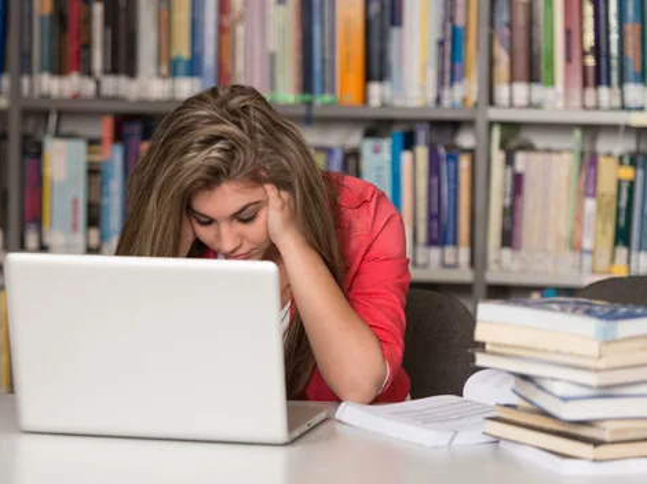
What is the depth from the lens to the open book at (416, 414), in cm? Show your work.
Opposite edges: (338, 420), (513, 378)
Actual size across the line of sight ≈ 22.8 cm
Size in the image = √((513 - 338)² + (420 - 378)²) = 180 px
Focal length ≈ 2240 px
Depth = focal length · actual size / size in the image = 2240 · 22.8 / 180 = 283.7 cm
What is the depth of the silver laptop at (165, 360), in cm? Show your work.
Opposite edges: (15, 400), (327, 412)
Actual size across the line of sight ≈ 37.4 cm
Size in the image = √((327 - 15)² + (412 - 400)²) = 312 px
Depth = focal length · actual size / size in the image = 2240 · 37.4 / 312 = 268.5 cm
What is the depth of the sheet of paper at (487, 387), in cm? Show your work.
Opposite edges: (463, 398), (519, 398)
Actual size across the line of sight ≈ 7.2 cm
Size in the image = 519 - 463 = 56 px
Depth = focal length · actual size / size in the image = 2240 · 7.2 / 56 = 288.0 cm
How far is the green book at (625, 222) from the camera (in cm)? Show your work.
Opposite edges: (628, 155), (619, 274)
Actual size across the line of sight ≈ 23.2 cm
Size in the image = √((628 - 619)² + (274 - 155)²) = 119 px
Depth = focal length · actual size / size in the image = 2240 · 23.2 / 119 = 436.7 cm
